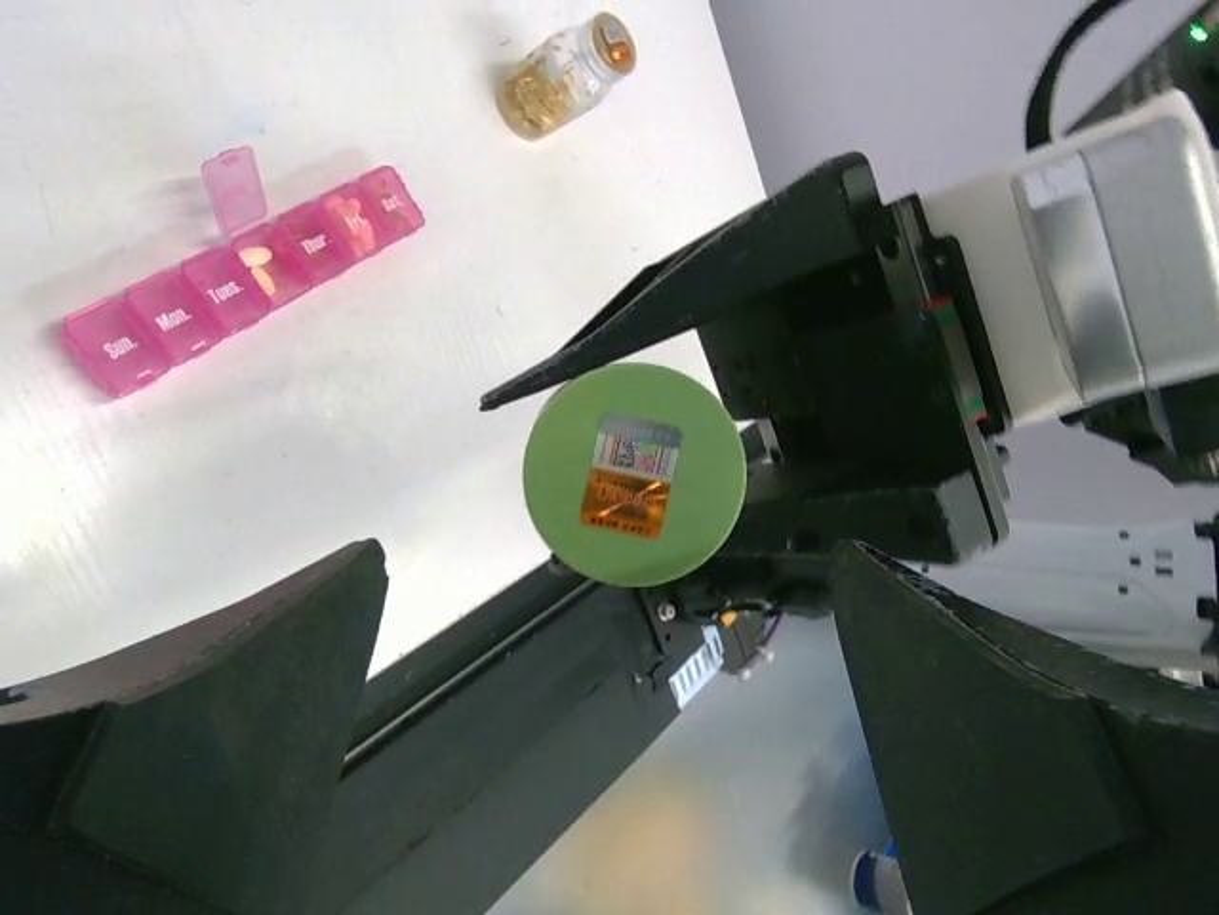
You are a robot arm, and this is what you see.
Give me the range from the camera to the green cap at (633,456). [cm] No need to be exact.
16 centimeters
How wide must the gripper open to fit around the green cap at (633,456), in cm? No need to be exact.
5 centimeters
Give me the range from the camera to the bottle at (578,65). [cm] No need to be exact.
48 centimeters
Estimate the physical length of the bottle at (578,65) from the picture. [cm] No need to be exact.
10 centimeters
